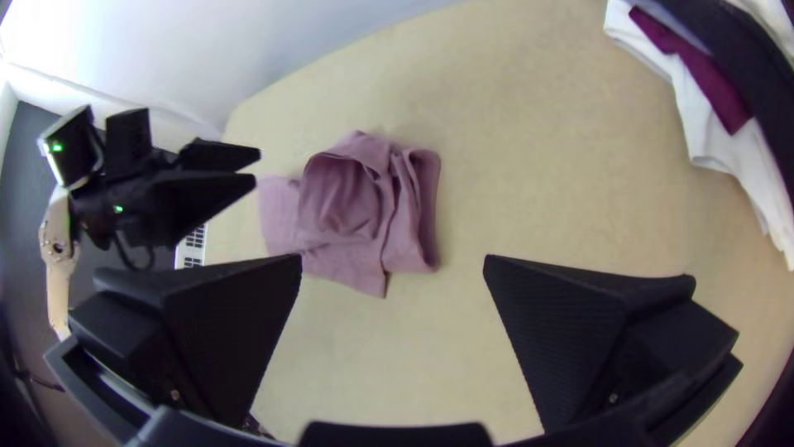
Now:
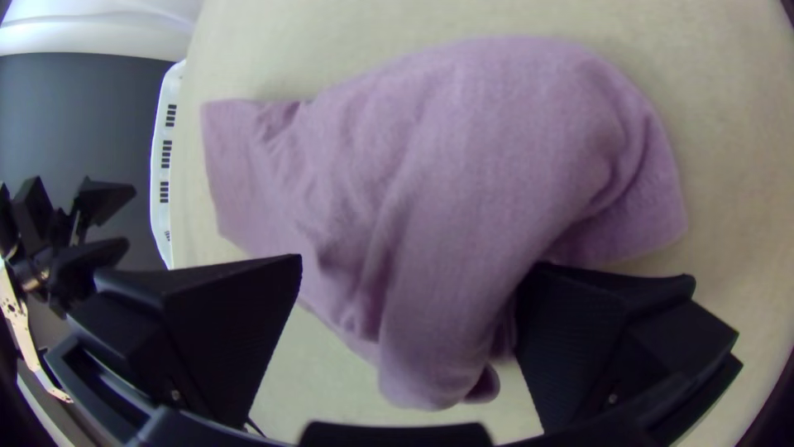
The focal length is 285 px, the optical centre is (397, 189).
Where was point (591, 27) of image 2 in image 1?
[432, 125]
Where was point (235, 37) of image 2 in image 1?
[274, 142]
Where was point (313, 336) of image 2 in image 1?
[331, 297]
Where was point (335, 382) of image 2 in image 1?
[343, 326]
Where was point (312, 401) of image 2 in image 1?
[327, 357]
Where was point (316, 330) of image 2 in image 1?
[333, 292]
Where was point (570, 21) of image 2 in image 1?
[425, 125]
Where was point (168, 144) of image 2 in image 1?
hidden
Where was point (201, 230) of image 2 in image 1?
hidden
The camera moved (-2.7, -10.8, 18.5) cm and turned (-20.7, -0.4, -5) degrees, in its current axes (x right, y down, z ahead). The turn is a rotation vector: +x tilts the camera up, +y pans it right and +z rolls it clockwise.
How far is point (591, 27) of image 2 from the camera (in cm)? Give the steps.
Same point in image 1: (432, 125)
Lens distortion: too large to triangulate
Depth ~ 8.1 cm
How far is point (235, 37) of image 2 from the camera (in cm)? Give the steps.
Same point in image 1: (274, 142)
Lens distortion: too large to triangulate
Depth ~ 26.2 cm
